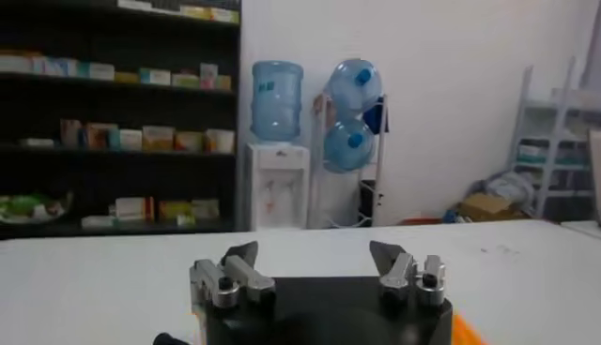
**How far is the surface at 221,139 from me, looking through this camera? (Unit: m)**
1.57

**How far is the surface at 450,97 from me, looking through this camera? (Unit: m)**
2.19

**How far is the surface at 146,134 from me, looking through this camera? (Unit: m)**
1.58

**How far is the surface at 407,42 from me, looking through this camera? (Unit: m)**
2.01

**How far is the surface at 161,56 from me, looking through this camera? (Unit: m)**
1.62

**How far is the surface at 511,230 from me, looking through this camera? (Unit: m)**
0.72

